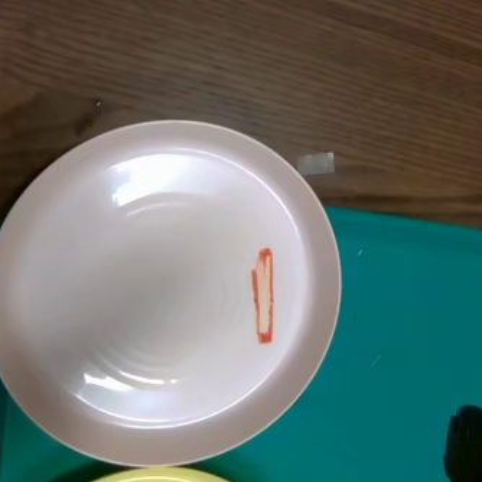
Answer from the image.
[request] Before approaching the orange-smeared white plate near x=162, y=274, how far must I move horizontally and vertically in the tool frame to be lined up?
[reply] left by 3.3 centimeters, then down by 4.9 centimeters
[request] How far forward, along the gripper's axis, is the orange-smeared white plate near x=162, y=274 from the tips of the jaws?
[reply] approximately 16.1 centimeters
